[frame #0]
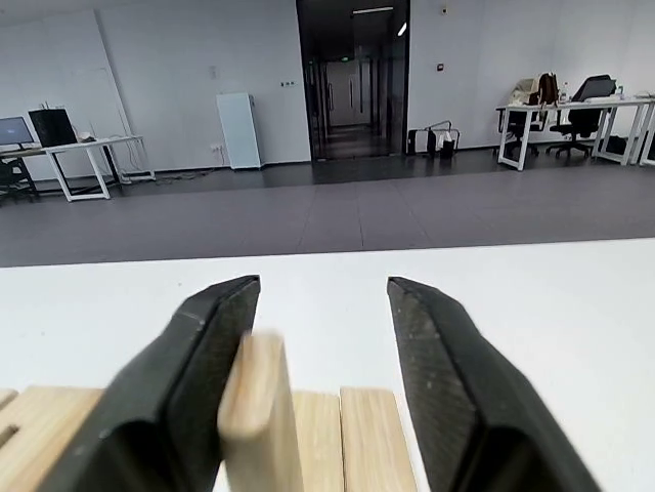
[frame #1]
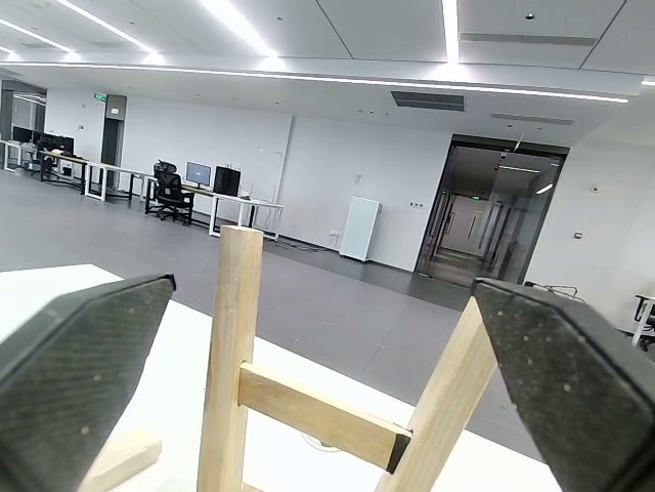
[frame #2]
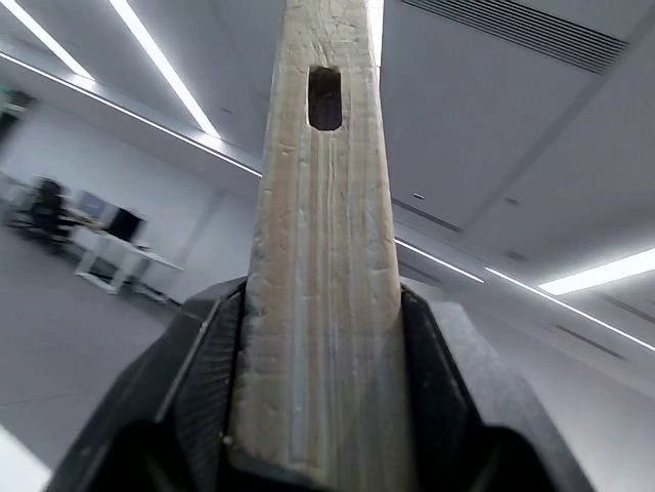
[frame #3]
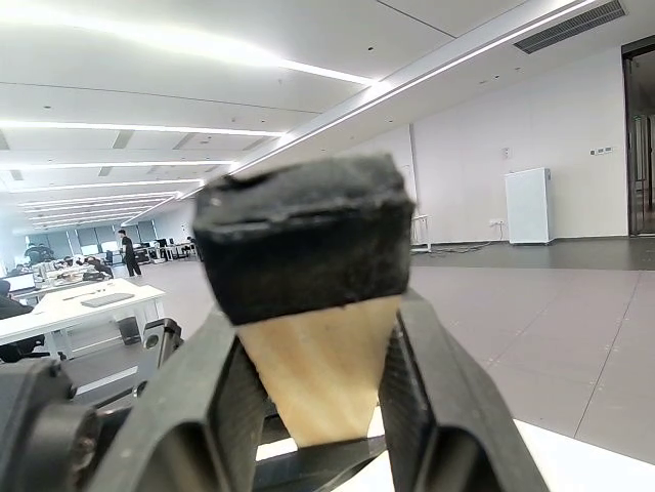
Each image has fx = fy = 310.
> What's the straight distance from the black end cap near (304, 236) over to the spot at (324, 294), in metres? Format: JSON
{"result_m": 0.013}
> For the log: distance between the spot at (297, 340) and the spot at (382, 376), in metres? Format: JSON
{"result_m": 0.025}
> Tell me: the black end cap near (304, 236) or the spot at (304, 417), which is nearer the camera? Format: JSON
{"result": "black end cap near (304, 236)"}
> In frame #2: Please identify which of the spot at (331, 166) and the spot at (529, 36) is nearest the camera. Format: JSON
{"result": "spot at (331, 166)"}
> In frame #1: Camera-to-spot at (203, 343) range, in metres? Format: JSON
{"result_m": 0.497}
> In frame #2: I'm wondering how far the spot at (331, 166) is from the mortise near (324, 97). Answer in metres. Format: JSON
{"result_m": 0.031}
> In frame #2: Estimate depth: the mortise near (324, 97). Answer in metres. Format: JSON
{"result_m": 0.111}
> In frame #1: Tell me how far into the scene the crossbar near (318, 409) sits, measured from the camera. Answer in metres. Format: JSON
{"result_m": 0.183}
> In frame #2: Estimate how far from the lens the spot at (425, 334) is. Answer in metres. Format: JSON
{"result_m": 0.067}
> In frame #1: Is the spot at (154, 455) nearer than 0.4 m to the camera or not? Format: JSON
{"result": true}
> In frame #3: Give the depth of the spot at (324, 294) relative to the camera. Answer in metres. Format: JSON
{"result_m": 0.060}
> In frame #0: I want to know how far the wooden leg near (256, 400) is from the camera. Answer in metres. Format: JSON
{"result_m": 0.068}
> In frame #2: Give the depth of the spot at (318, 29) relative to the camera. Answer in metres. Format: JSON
{"result_m": 0.119}
